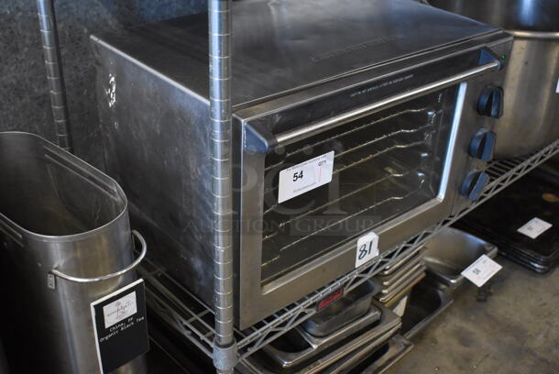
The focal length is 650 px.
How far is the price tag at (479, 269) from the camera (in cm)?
148.6
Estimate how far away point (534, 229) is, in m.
1.79
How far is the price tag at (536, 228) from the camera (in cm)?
178.8
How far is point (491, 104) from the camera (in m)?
1.11
